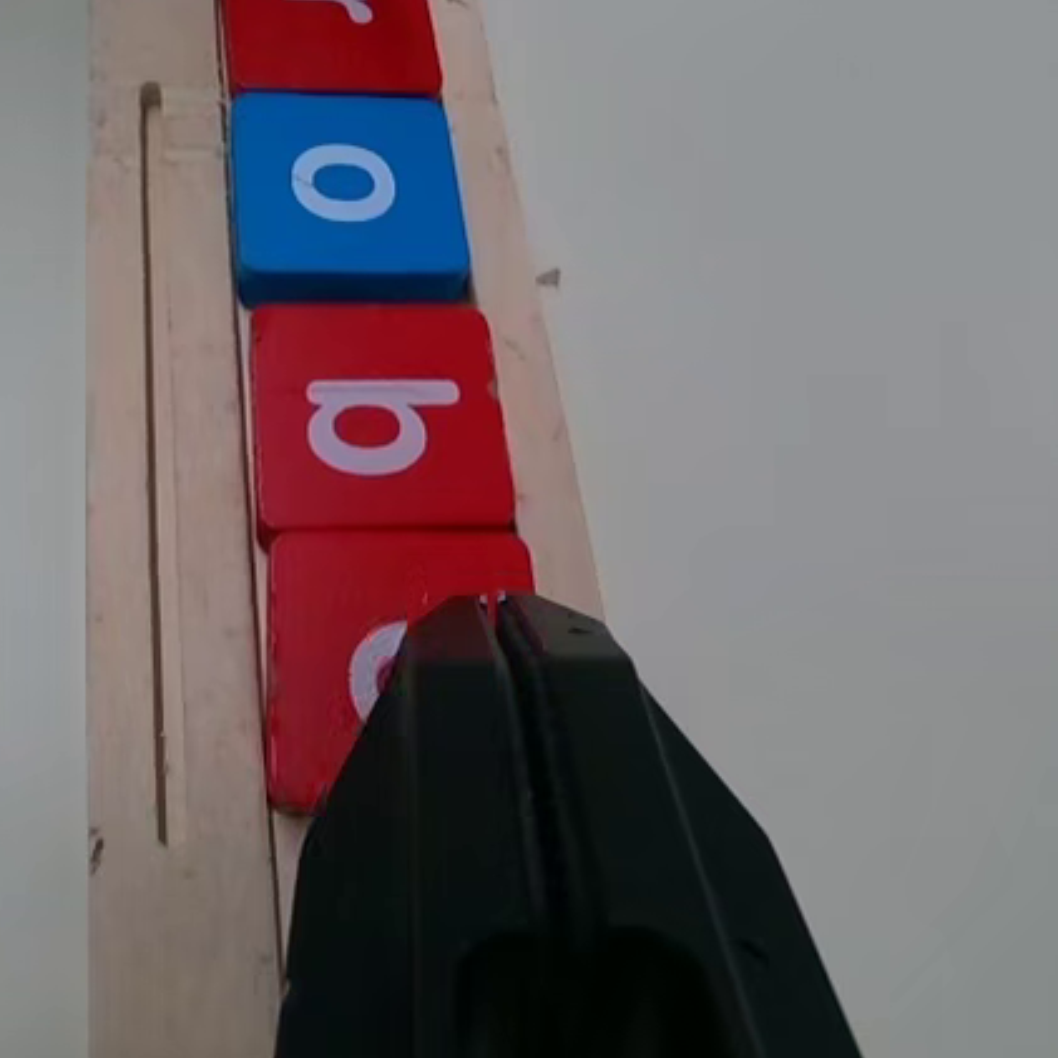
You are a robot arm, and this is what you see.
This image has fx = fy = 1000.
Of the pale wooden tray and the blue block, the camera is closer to the pale wooden tray.
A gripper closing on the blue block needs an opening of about 3.2 cm.
